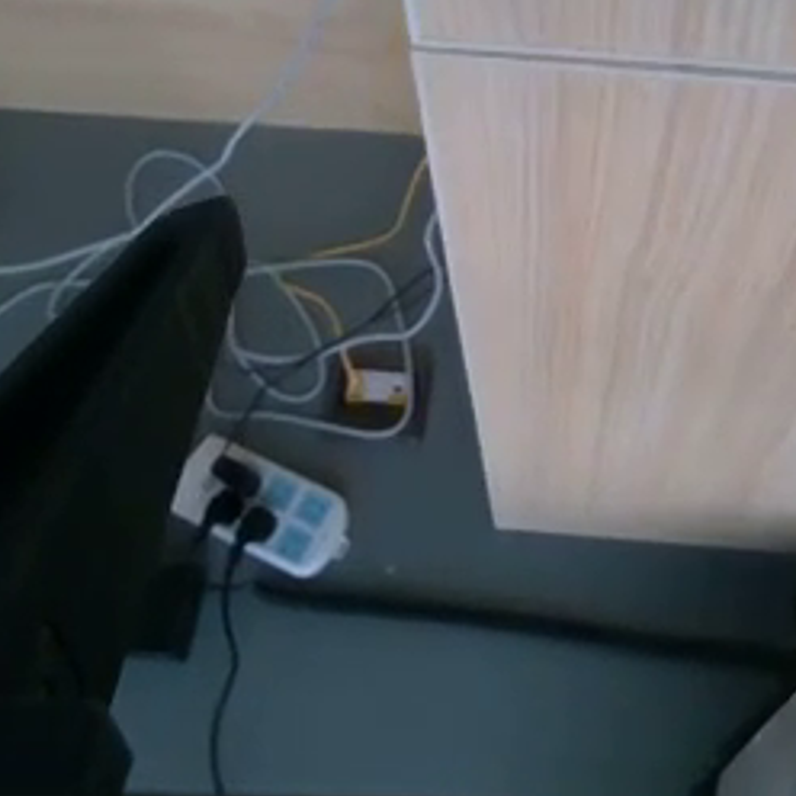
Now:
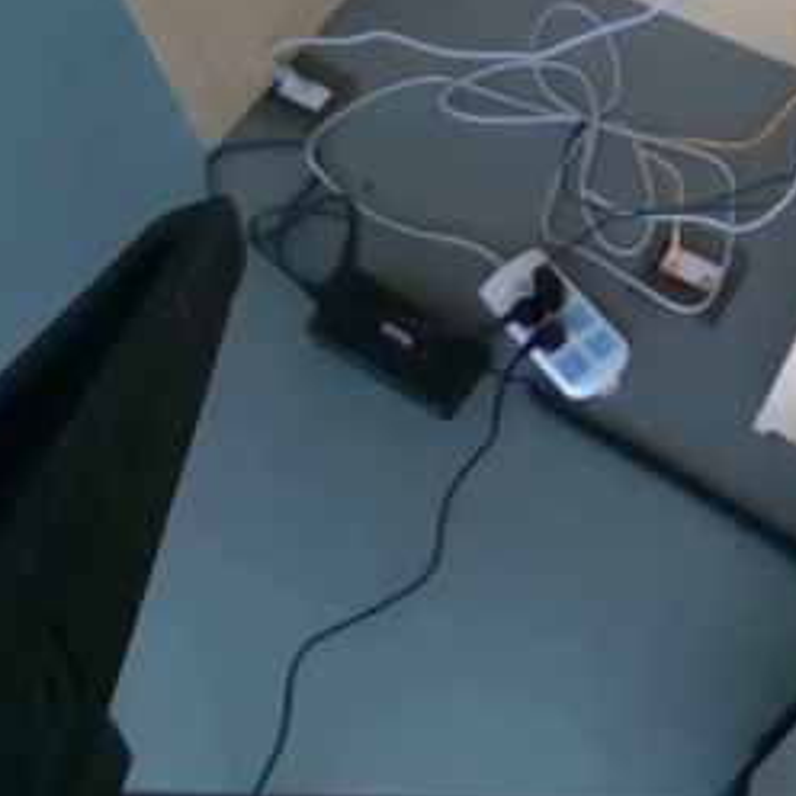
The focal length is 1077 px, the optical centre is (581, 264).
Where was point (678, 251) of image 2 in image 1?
[358, 375]
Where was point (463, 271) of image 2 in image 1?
[140, 491]
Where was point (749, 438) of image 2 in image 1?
[497, 541]
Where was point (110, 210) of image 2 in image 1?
out of view
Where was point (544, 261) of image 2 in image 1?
[222, 448]
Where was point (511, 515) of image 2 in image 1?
[285, 732]
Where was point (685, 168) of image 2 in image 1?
[332, 294]
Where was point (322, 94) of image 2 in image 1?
out of view
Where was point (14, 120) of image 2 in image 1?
out of view
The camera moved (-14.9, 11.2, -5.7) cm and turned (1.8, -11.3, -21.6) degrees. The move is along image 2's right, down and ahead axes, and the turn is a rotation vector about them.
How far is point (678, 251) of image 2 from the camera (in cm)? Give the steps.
In image 1: (358, 375)
Lens distortion: small
With the camera's turn undone = (358, 375) rotated by (-1.8, 11.3, 21.6) degrees = (538, 357)
Shift in x = 538 - 678 = -140 px
Pixels from centre = 538 - 581 = -43 px
Depth = (focal length × move right - pixels from centre × move ahead) / shift = (1077 × (-14.9) - (-43) × (-5.7)) / (-140) = (-16047.3 - 245.1) / (-140) = -16292.4 / (-140) = 116.4 cm
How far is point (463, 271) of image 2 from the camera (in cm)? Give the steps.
In image 1: (140, 491)
Lens distortion: small
With the camera's turn undone = (140, 491) rotated by (-1.8, 11.3, 21.6) degrees = (312, 380)
Shift in x = 312 - 463 = -151 px
Pixels from centre = 312 - 581 = -269 px
Depth = (focal length × move right - pixels from centre × move ahead) / shift = (1077 × (-14.9) - (-269) × (-5.7)) / (-151) = (-16047.3 - 1533.3) / (-151) = -17580.6 / (-151) = 116.4 cm
